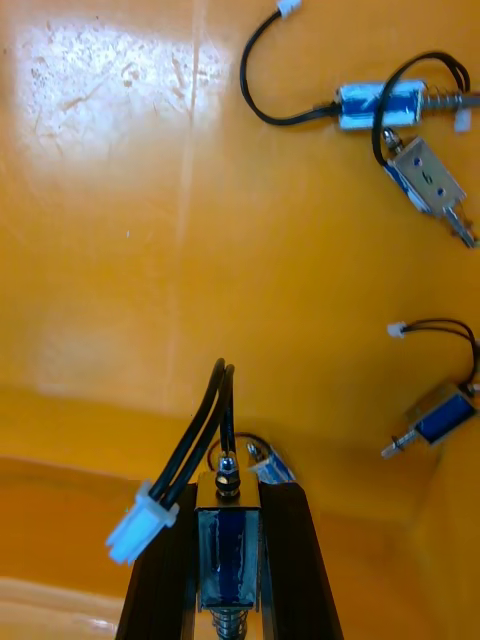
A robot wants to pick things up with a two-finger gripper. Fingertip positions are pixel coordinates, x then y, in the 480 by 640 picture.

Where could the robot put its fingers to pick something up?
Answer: [[398, 357], [408, 291]]

